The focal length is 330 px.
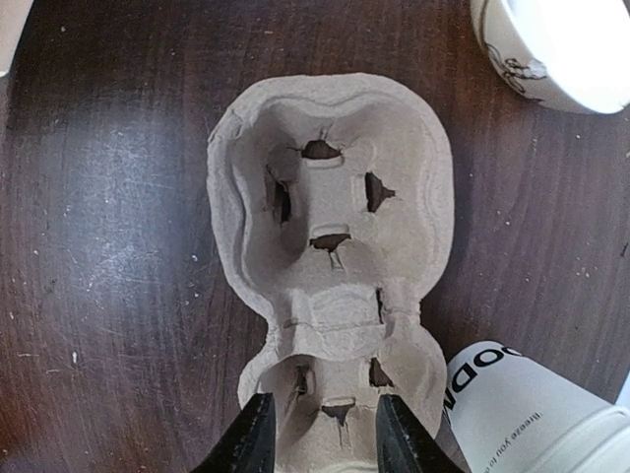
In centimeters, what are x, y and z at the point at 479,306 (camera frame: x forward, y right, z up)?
(19.8, 10.4, -4.7)

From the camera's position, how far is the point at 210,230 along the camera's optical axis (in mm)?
176

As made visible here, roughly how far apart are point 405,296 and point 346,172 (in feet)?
0.231

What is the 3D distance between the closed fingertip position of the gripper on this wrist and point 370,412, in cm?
12.4

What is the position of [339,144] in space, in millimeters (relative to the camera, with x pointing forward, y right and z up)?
(168, 10, 46)

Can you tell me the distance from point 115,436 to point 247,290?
189mm

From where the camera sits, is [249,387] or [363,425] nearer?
[249,387]

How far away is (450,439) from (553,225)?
0.179 meters

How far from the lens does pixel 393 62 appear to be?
0.170 metres

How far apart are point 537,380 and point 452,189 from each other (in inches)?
4.34

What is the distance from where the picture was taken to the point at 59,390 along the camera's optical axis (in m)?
0.181

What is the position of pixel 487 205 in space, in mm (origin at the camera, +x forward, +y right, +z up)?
(188, 103, 18)

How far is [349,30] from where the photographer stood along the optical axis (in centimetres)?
16.5

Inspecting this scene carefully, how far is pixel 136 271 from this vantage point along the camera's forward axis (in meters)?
0.175

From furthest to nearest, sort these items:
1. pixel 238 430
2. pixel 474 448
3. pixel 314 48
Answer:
1. pixel 314 48
2. pixel 474 448
3. pixel 238 430

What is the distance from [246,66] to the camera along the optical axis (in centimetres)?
16.4

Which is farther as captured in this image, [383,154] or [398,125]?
[383,154]

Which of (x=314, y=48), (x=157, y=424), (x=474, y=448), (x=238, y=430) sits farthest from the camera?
(x=157, y=424)

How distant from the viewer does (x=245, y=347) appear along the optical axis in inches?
7.38

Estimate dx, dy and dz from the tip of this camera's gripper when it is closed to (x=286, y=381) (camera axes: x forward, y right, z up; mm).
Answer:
(80, -20, -27)

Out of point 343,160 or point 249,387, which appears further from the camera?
point 343,160

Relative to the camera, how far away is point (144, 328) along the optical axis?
0.180 metres

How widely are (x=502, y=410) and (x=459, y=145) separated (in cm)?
14.8

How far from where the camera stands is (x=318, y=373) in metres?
0.191

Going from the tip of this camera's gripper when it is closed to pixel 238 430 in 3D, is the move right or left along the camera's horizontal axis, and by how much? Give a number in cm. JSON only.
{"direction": "left", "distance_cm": 2.2}

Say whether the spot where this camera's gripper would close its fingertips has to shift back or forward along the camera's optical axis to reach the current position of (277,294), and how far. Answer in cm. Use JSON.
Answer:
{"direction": "forward", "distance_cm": 5.5}

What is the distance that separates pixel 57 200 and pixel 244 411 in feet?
0.589
